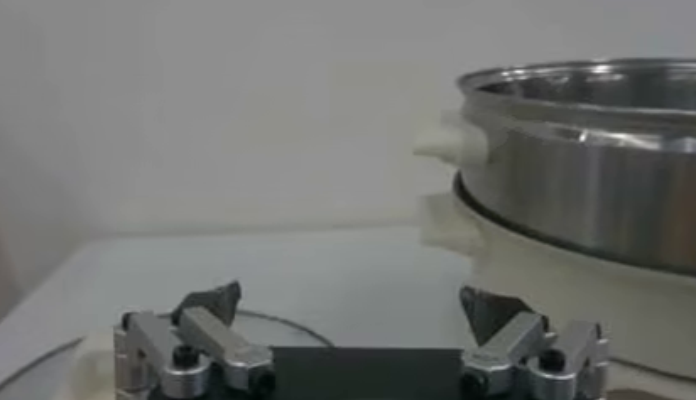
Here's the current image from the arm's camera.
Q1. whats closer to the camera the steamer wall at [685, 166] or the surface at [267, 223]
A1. The steamer wall at [685, 166]

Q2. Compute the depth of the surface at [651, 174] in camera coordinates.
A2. 25.8 cm

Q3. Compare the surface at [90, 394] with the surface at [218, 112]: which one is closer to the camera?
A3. The surface at [90, 394]

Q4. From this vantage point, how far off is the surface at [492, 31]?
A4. 66.7 cm

